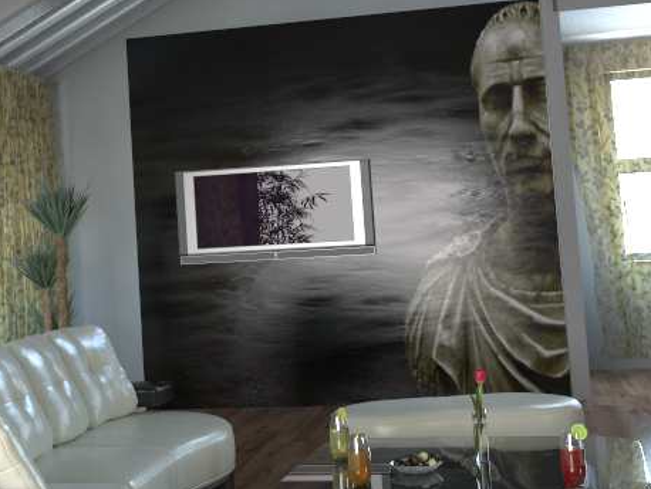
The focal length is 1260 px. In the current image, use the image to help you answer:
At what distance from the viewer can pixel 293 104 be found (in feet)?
28.2

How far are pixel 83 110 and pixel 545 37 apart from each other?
4119mm

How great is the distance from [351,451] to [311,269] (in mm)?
4367

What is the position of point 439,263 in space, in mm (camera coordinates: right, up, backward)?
(743, -119, -8490)

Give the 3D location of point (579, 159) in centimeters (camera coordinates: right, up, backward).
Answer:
(291, 100, -1499)

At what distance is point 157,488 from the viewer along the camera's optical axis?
4.48m

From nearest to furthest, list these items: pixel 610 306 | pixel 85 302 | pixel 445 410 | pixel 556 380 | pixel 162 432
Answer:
1. pixel 162 432
2. pixel 445 410
3. pixel 556 380
4. pixel 85 302
5. pixel 610 306

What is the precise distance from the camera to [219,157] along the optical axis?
8676 mm

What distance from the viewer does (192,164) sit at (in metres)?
8.71

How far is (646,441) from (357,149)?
9.14 feet

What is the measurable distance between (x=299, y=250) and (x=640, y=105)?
7719mm

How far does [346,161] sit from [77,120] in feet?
10.1

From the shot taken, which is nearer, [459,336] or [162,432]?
[162,432]

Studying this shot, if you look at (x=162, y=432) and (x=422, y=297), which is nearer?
(x=162, y=432)

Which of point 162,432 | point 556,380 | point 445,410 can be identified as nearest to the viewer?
point 162,432

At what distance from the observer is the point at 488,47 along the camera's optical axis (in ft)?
27.6

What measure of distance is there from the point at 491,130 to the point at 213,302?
219 centimetres

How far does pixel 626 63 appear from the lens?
46.6ft

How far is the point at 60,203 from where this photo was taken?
7.37 m

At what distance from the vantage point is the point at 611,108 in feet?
49.6

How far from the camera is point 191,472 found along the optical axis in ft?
16.2

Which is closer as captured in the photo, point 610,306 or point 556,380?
point 556,380

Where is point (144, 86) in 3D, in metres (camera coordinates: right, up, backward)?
(-1.27, 1.11, -8.74)
